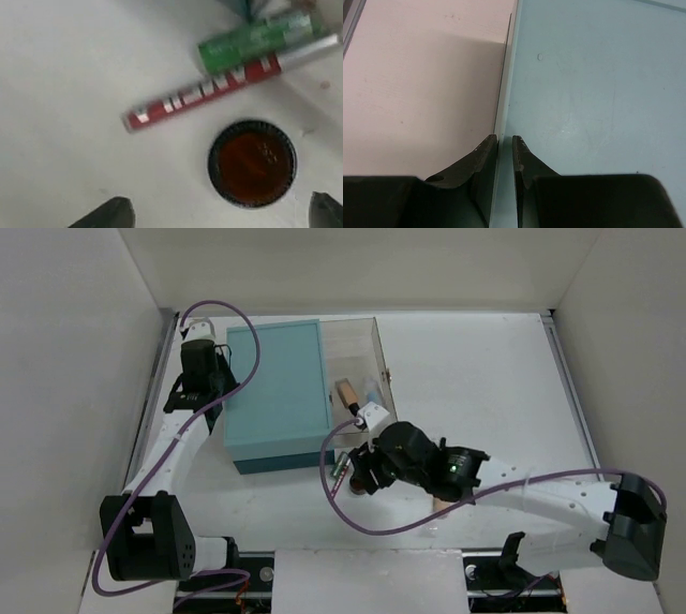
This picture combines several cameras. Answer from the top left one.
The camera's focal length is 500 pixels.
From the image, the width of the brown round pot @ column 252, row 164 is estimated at 1.9 inches.
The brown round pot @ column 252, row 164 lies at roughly 10.6 inches from the camera.
